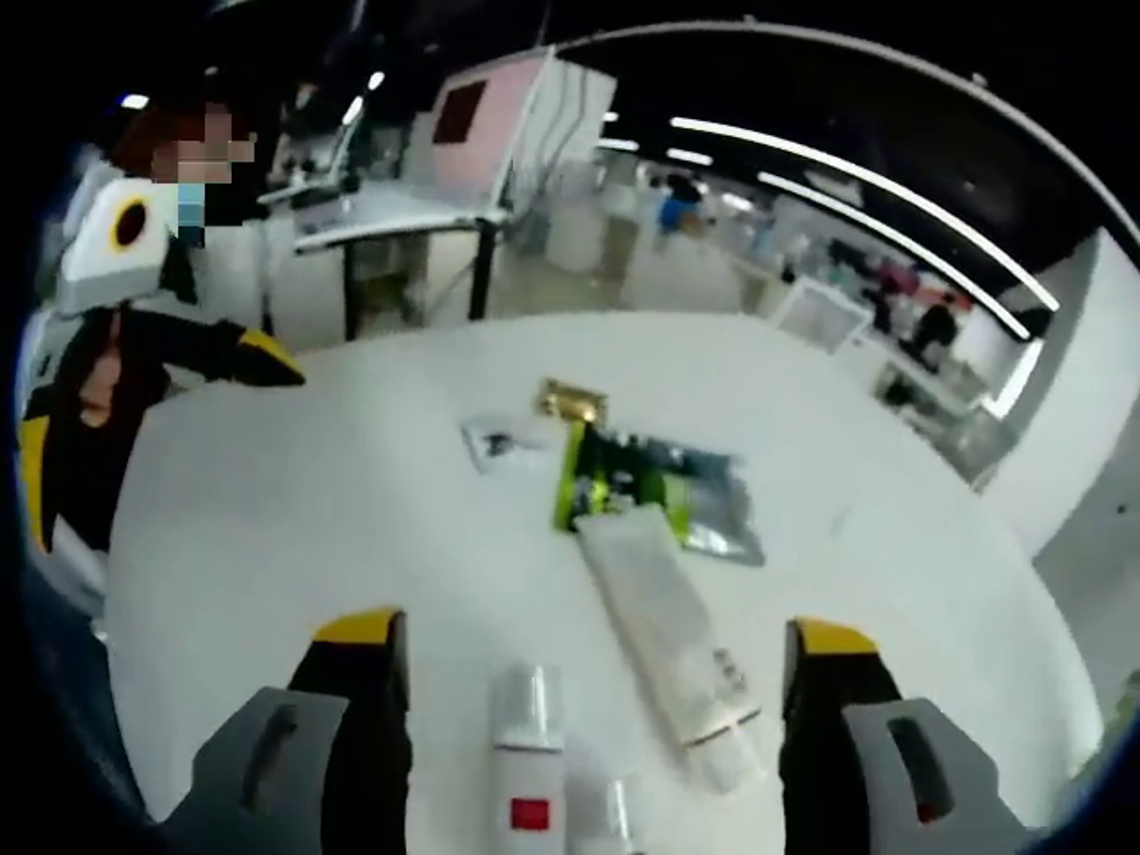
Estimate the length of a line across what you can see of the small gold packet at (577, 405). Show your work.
Actual size ≈ 6.1 cm
Edge pixels: (540, 394), (604, 413)
Size in pixels = √((604 - 540)² + (413 - 394)²) = 67 px
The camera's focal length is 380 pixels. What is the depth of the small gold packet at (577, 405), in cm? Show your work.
Depth = focal length · actual size / size in pixels = 380 · 6.1 / 67 = 34.6 cm
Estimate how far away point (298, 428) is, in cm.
23.4
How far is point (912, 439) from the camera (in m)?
0.602
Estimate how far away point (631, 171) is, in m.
3.669
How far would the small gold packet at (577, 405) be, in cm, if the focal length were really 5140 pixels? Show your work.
Depth = focal length · actual size / size in pixels = 5140 · 6.1 / 67 = 468.0 cm
